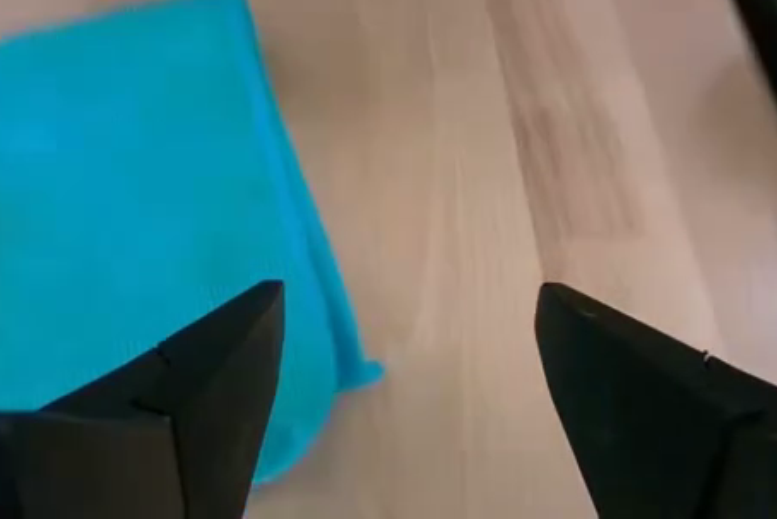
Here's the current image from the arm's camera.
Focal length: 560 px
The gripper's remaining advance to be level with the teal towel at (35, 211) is 6 cm.
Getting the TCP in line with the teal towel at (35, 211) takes 11 cm to the left and 0 cm up.
